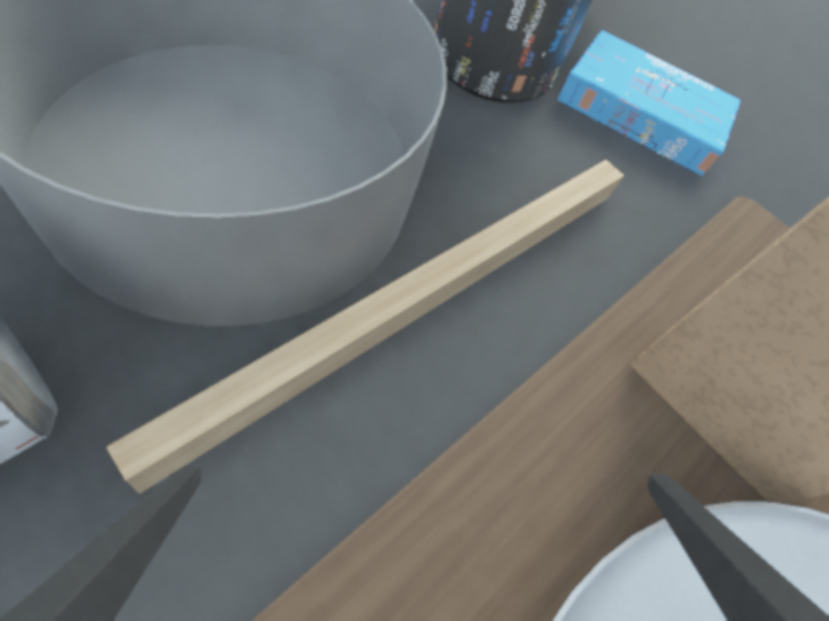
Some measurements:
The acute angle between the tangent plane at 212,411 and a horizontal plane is 0 deg.
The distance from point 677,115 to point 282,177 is 189mm.
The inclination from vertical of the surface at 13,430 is 2 deg.
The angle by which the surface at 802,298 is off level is 90 deg.
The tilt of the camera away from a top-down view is 33 deg.
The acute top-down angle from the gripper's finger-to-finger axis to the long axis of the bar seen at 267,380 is 41 deg.
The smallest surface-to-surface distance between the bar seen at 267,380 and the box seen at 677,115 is 45mm.
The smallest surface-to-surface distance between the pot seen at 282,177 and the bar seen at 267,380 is 11mm.
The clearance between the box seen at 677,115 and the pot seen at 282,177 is 95mm.
